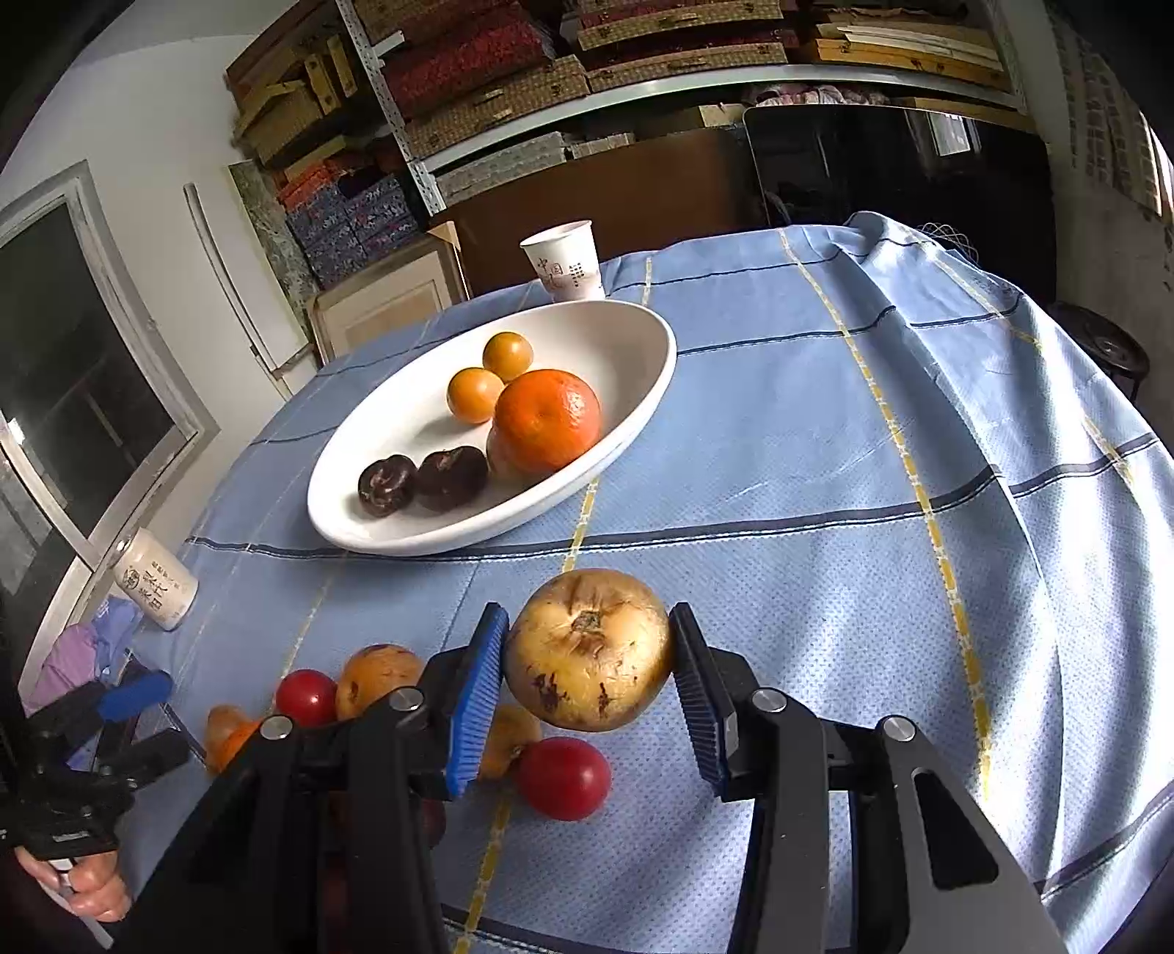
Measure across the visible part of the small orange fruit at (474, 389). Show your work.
Actual size ~ 3.7 cm
Endpoints: (462, 420), (483, 368)
Apparent size = sqrt((483 - 462)**2 + (420 - 368)**2) = 56 px
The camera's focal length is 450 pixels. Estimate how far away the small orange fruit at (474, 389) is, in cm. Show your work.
Depth = focal length * actual size / apparent size = 450 * 3.7 / 56 = 29.7 cm
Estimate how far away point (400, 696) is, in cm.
7.7
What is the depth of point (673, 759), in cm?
12.6
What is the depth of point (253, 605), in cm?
25.3
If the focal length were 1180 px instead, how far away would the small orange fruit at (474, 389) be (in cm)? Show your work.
Depth = focal length * actual size / apparent size = 1180 * 3.7 / 56 = 78.0 cm
